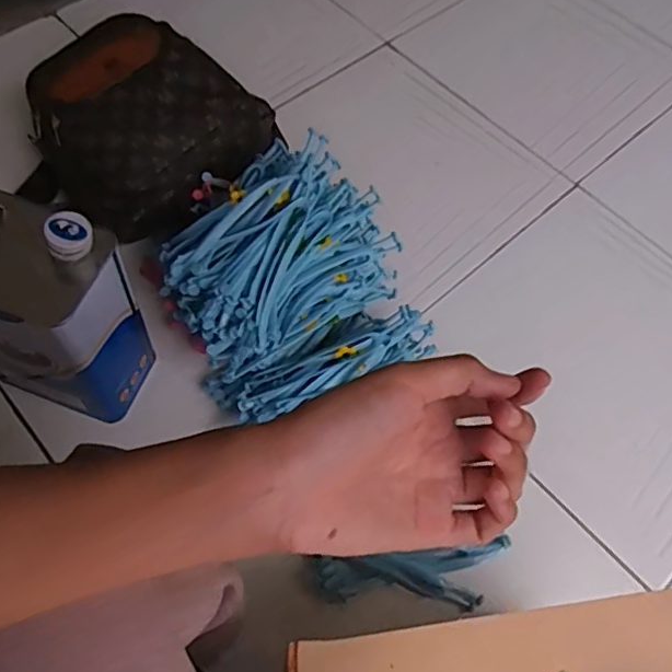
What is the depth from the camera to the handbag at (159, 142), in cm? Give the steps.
Edge pixels: (27, 197), (187, 37)
True span across the view ~ 29.3 cm
Span in the image = sqrt((187 - 27)**2 + (197 - 37)**2) = 226 px
Focal length ~ 630 px
Depth = focal length * true span / span in the image = 630 * 29.3 / 226 = 81.7 cm
